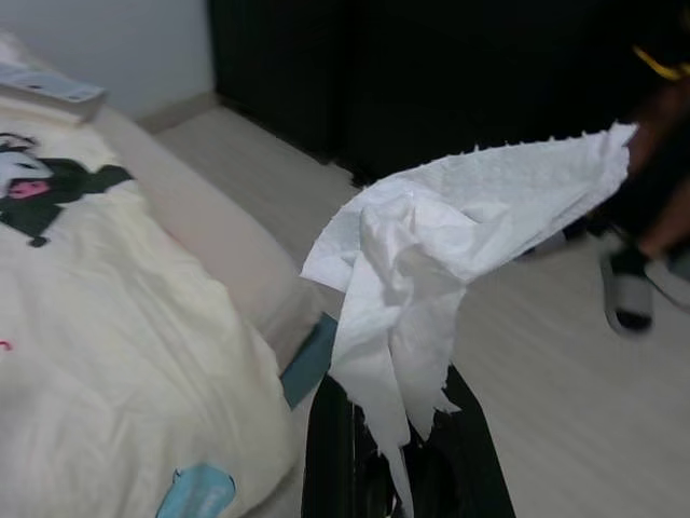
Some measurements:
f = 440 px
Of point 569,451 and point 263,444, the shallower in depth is point 263,444.
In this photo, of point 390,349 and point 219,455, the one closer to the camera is point 390,349.
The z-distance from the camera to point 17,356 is 38.4 cm.
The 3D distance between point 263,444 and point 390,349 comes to 45.5 cm.
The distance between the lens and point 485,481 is 6.3 cm.
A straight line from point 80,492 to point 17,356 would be 13.1 cm long.
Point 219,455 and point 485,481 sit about 43.3 cm from each other.
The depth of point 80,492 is 35.4 cm.
